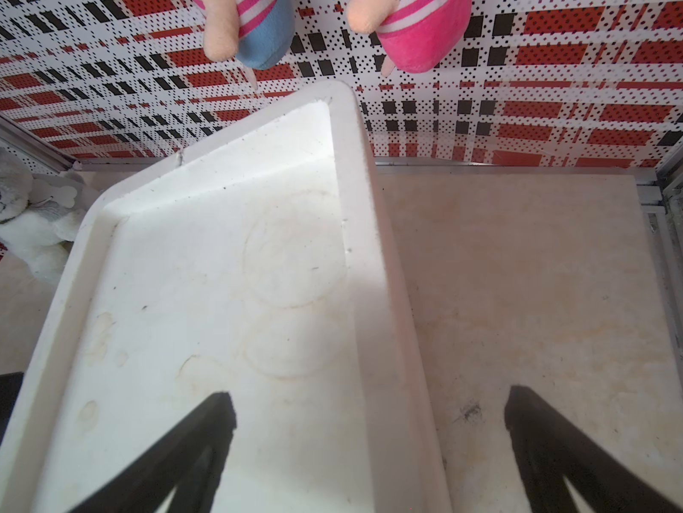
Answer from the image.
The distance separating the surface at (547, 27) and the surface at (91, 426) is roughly 48.5 cm.
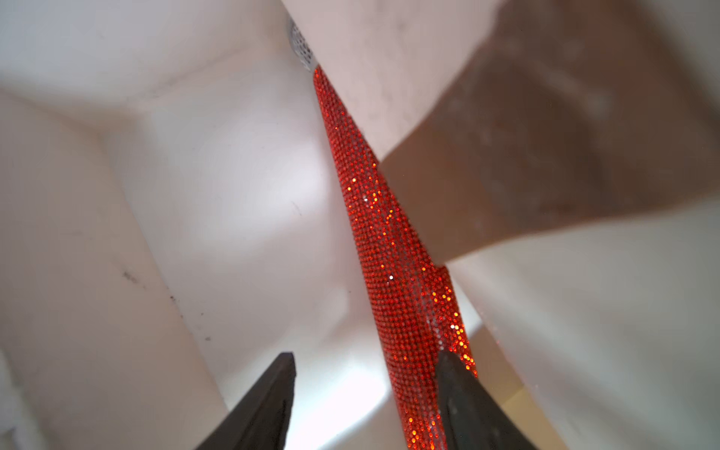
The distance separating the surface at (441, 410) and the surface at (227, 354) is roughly 10.9 cm.
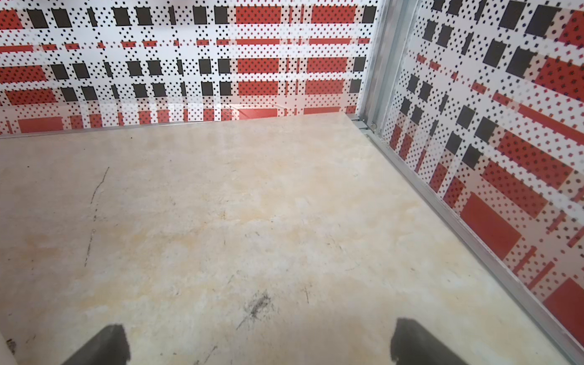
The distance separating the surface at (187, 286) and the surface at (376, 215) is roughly 21.1 cm.
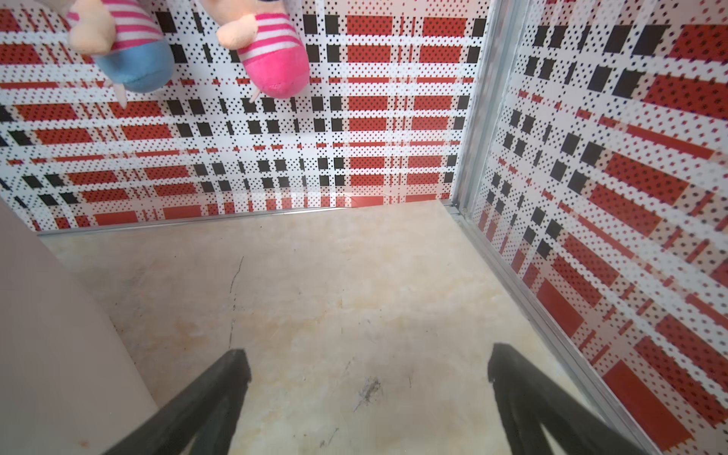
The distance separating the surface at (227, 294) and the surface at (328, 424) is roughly 21.1 cm.
